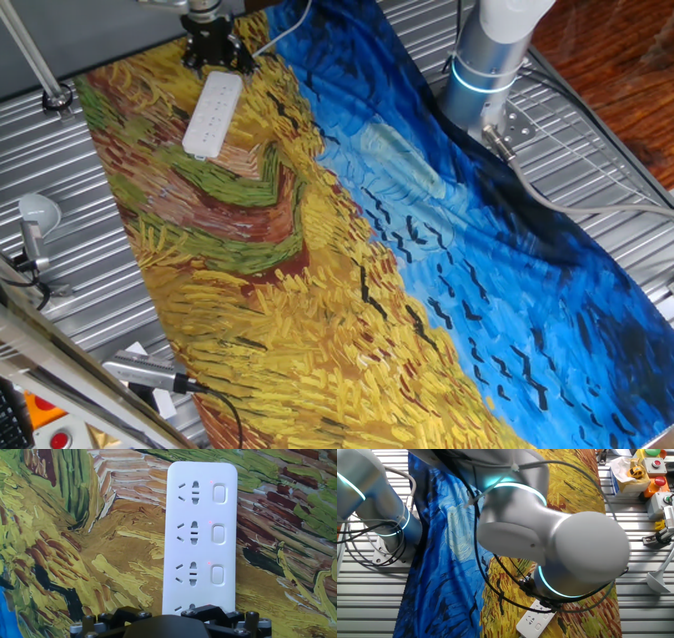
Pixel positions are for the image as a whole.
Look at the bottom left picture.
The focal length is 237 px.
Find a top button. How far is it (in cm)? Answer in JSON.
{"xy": [218, 493], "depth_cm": 24.8}
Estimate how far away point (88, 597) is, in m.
0.263
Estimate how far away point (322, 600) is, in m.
0.271
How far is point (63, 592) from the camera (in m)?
0.262
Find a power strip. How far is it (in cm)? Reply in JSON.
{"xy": [200, 539], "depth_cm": 24.5}
